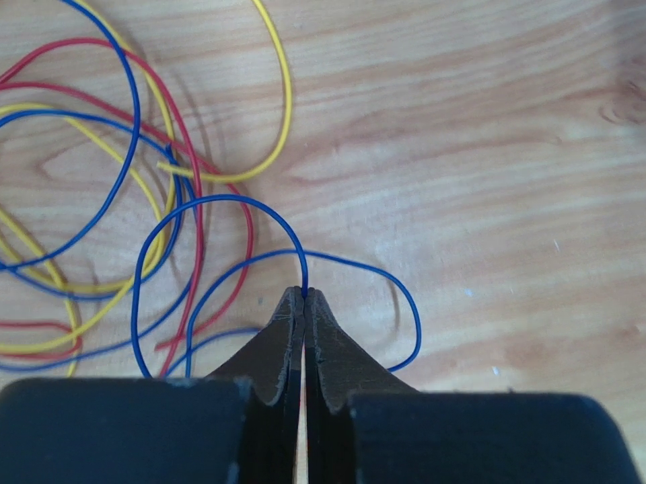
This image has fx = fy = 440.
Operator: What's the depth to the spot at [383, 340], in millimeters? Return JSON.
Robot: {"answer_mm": 181}
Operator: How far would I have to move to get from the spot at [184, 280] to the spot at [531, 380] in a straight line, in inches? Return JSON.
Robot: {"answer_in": 6.2}
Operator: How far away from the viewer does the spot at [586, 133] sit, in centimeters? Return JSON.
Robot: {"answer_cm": 17.4}
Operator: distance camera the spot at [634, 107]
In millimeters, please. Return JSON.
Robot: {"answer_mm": 175}
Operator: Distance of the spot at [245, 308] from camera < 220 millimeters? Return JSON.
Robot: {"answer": true}
